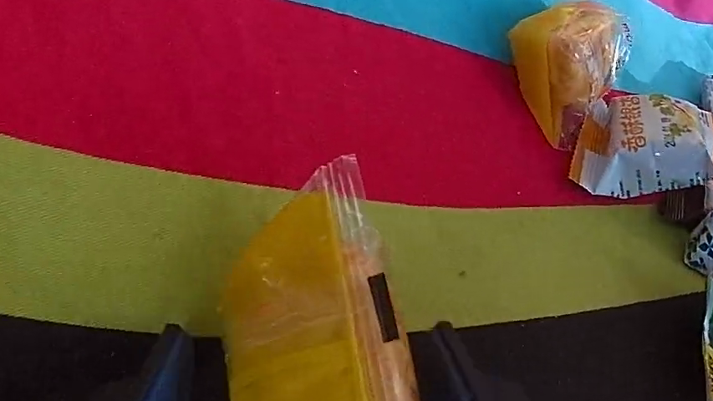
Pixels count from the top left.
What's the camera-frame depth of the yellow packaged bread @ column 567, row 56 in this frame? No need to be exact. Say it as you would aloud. One hundred sixty-six millimetres.
